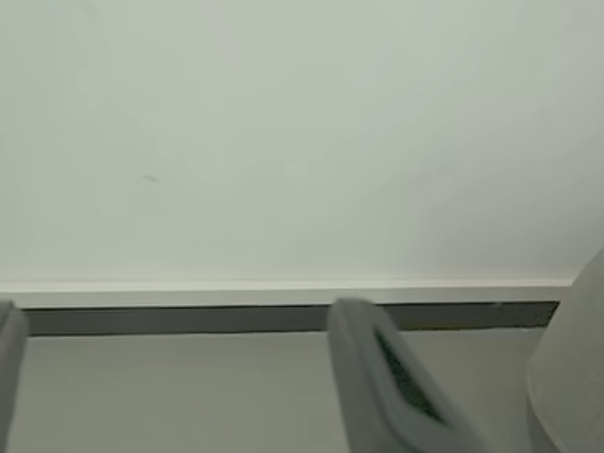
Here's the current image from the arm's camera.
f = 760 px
(1) Can you tell me which is farther away, the spot at pixel (311, 273) or the spot at pixel (359, 48)?
Solution: Depth comparison of the spot at pixel (311, 273) and the spot at pixel (359, 48): the farther is the spot at pixel (311, 273).
(2) What's the depth to the spot at pixel (100, 101)?
Solution: The scene depth at the spot at pixel (100, 101) is 0.680 metres.
(3) i need the depth for the spot at pixel (300, 438)
Solution: The camera is separated from the spot at pixel (300, 438) by 0.769 metres.
(4) Give the 3D distance separating the spot at pixel (311, 273) and the spot at pixel (460, 210).
Solution: The distance separating the spot at pixel (311, 273) and the spot at pixel (460, 210) is roughly 0.175 metres.
(5) Which one is less deep in the scene, the spot at pixel (567, 30) or the spot at pixel (162, 50)?
Solution: Of the spot at pixel (567, 30) and the spot at pixel (162, 50), the lower depth value goes to the spot at pixel (162, 50).
(6) Give me the range from the camera to the spot at pixel (460, 210).
Solution: Looking through the camera, the spot at pixel (460, 210) is about 0.876 metres away.
